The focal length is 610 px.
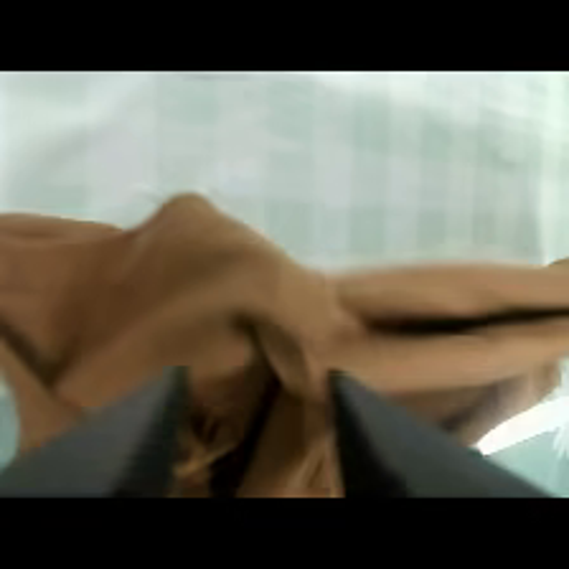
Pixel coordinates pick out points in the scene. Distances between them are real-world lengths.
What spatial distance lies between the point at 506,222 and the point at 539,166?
79 millimetres

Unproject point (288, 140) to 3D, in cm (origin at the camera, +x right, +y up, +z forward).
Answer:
(1.5, 9.8, 38.8)

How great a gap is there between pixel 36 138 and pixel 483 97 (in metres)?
0.39

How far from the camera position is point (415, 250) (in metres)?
0.48

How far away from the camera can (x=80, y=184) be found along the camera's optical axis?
30.3 centimetres

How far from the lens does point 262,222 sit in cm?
37.8

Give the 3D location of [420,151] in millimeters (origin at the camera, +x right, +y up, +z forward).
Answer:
(120, 111, 473)

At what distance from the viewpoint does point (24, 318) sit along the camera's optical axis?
284 mm

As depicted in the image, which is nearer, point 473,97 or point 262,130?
point 262,130

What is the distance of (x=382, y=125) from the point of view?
17.44 inches

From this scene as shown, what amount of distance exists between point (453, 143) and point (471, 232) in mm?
78

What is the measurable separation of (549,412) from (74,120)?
56.9 centimetres

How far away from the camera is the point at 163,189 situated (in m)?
0.33

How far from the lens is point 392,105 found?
0.45 metres

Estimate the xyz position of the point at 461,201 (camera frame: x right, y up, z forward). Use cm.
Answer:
(16.4, 7.8, 51.2)

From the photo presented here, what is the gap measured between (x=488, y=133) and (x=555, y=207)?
0.460 ft

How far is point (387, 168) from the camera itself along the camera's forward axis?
449mm

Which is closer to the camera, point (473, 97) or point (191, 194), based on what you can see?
point (191, 194)

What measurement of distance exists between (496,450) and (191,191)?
1.358ft

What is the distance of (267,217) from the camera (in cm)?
38.1

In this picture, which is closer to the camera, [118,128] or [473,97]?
[118,128]
